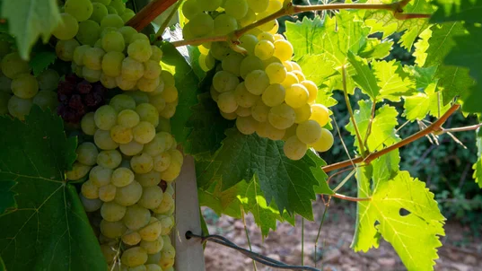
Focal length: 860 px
distance camera to the grape cluster located at <78, 98>: 23 inches
